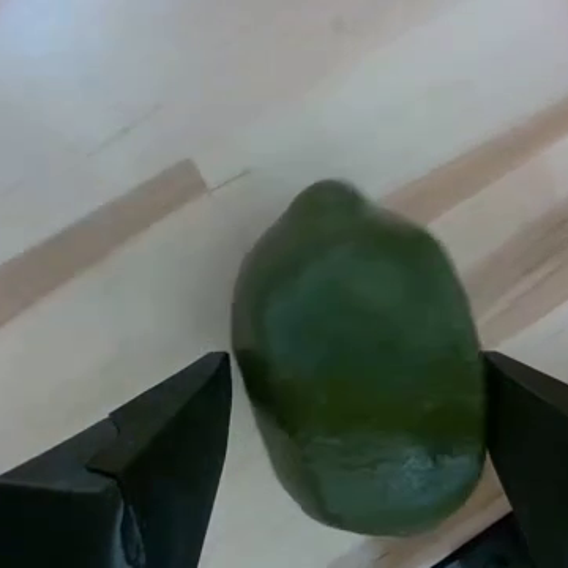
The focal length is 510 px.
Q1. Fingertips to the dark green lime-shaped fruit, what's the distance?
A. 2 centimeters B. 3 centimeters
A1. A. 2 centimeters

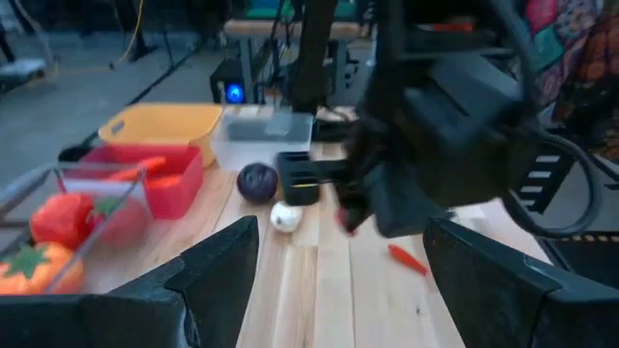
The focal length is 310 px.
Q2. Fingertips to the small orange carrot at (398, 252), what's the distance?
A. 194 centimeters B. 109 centimeters C. 34 centimeters D. 61 centimeters
A2. C. 34 centimeters

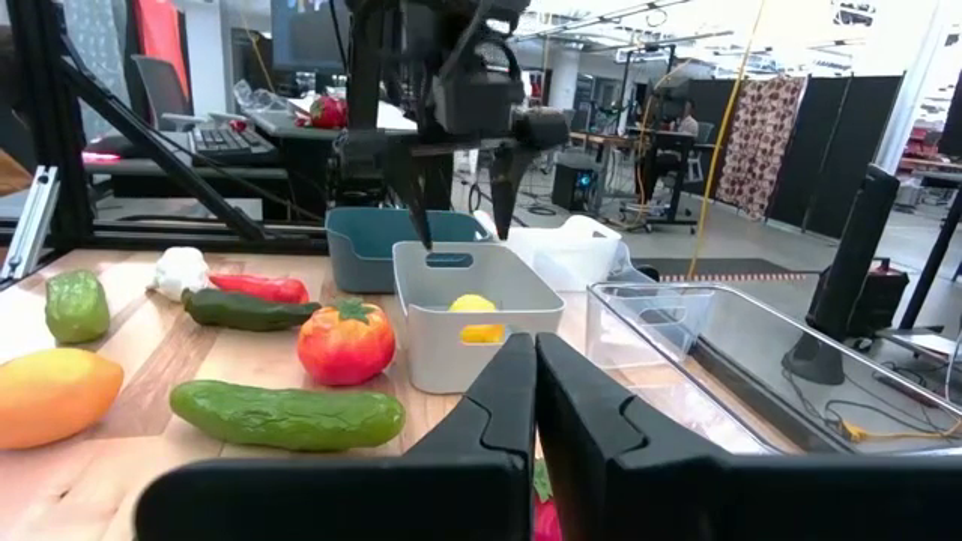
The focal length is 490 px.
Q3. Fingertips to the toy tomato at (346, 340), what's the distance?
A. 31 centimeters B. 16 centimeters
A3. A. 31 centimeters

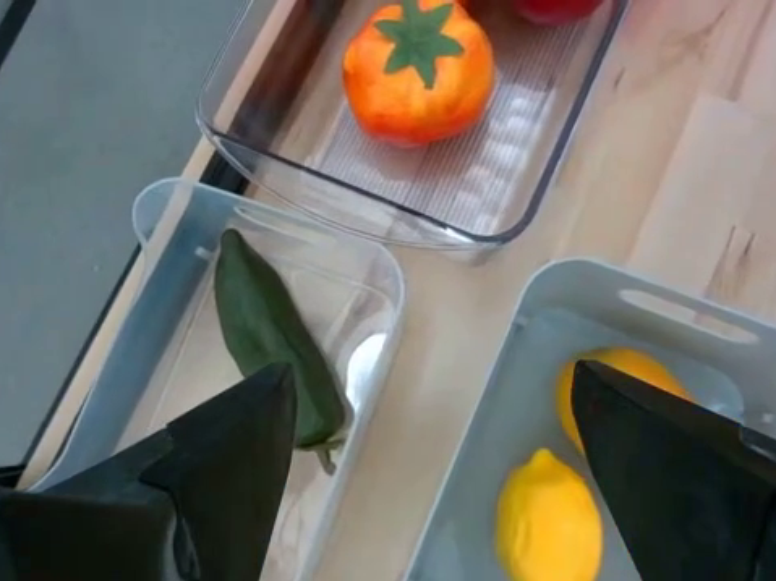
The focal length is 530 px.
Q4. Fingertips to the yellow fruit at (548, 517), what's the distance?
A. 31 centimeters B. 8 centimeters C. 16 centimeters
A4. C. 16 centimeters

